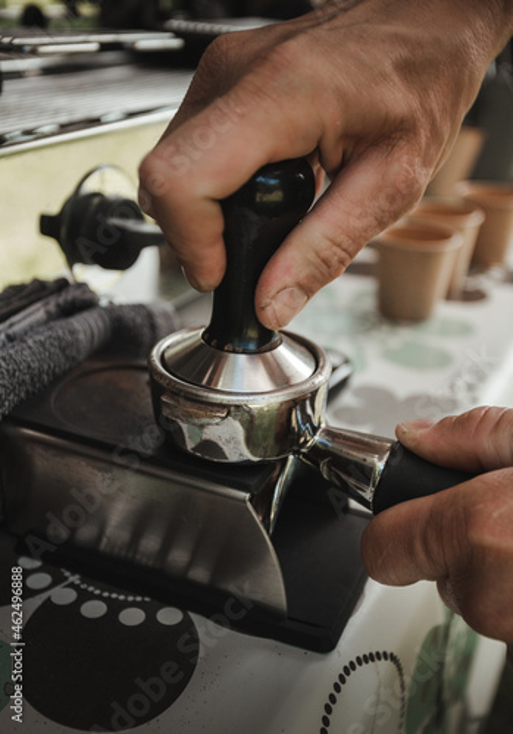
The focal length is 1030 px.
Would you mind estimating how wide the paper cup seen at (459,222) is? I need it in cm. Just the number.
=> 7.4
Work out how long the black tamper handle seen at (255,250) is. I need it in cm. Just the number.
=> 7.2
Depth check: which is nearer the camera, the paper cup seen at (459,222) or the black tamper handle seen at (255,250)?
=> black tamper handle
